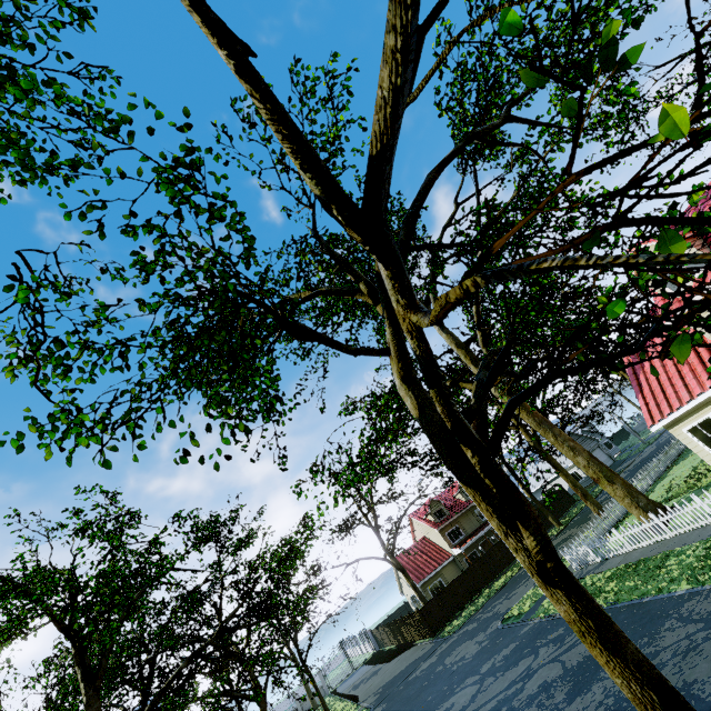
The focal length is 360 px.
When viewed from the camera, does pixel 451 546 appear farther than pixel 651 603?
Yes

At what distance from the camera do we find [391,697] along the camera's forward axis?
2308 centimetres

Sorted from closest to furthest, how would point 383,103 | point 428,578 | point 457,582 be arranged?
point 383,103, point 457,582, point 428,578

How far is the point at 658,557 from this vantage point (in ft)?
46.8

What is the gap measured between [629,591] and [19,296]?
63.3 feet

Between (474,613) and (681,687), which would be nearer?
(681,687)

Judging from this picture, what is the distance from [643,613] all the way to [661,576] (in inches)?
79.5

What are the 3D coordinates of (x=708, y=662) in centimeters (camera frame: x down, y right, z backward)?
(703, 807, -813)

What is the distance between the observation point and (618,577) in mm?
15242

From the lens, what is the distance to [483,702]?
13836 millimetres

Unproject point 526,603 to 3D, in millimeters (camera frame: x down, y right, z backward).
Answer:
(14525, 9976, -20797)

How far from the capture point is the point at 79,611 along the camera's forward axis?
31.0ft

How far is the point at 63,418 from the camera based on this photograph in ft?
13.7

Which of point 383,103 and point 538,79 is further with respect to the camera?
point 538,79

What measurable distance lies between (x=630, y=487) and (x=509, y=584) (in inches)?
622

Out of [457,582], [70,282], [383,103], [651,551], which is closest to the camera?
[383,103]

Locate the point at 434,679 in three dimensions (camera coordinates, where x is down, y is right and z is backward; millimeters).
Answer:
(18475, 4532, -20281)

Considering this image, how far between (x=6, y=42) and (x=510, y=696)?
24.4 meters

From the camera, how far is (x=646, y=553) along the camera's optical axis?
15.3 m

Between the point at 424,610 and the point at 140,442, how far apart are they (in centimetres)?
3587

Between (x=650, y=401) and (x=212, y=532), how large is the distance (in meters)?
22.8

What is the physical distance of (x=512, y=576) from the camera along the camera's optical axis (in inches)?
1192

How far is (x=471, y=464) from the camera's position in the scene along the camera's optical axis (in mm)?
4379
